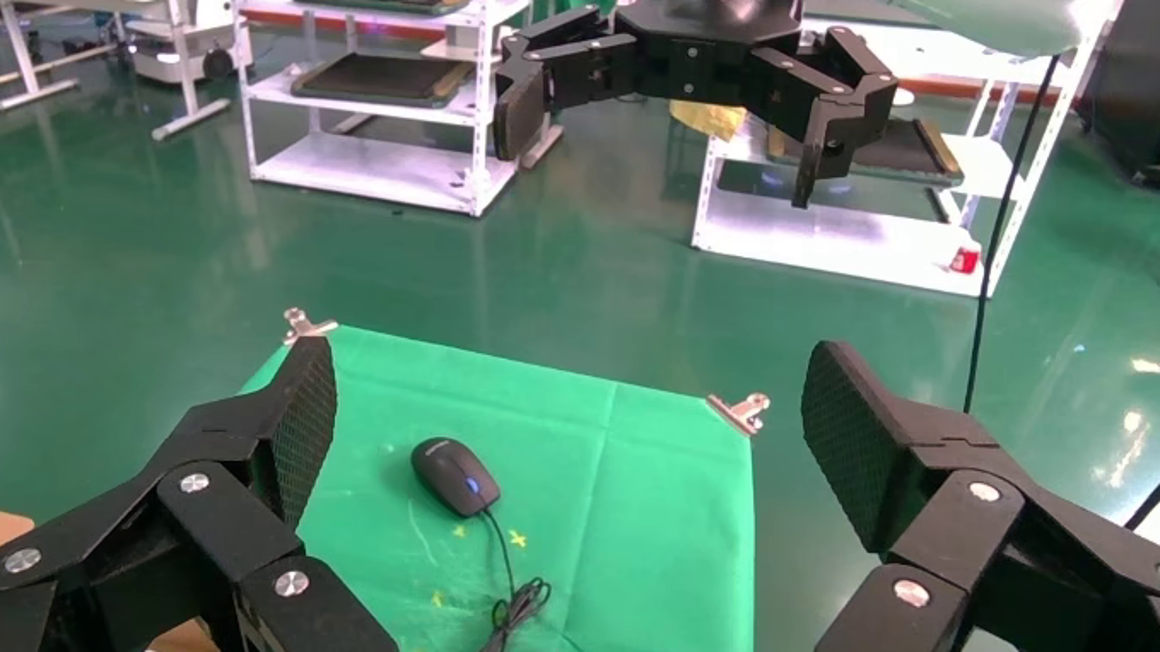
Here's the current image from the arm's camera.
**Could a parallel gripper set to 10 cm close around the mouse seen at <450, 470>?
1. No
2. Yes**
2

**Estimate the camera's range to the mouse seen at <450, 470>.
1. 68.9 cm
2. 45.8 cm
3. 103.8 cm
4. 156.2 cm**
1

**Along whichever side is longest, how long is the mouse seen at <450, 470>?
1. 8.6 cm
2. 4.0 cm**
1

